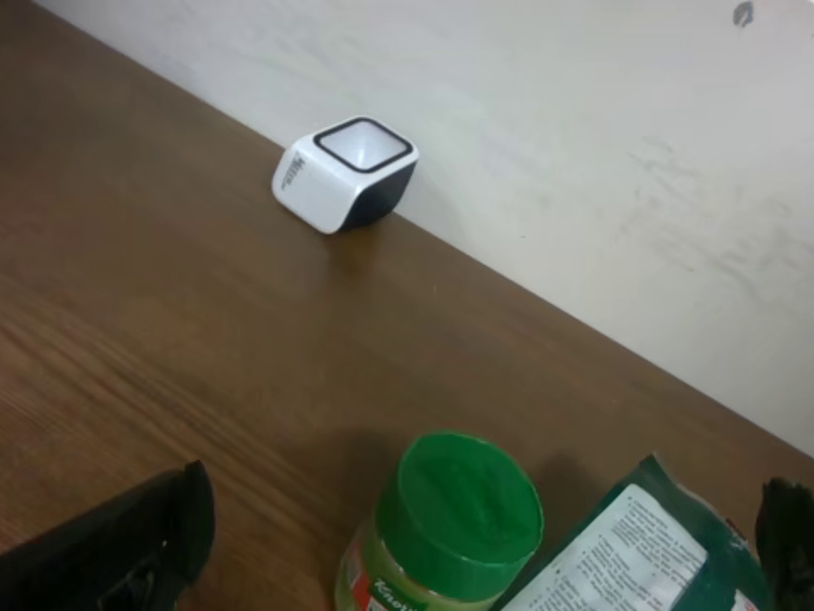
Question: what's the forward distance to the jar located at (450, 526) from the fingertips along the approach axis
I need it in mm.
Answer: about 79 mm

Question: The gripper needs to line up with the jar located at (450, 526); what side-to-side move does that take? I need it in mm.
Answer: left by 8 mm

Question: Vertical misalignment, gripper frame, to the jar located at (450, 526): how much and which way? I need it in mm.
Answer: down by 89 mm

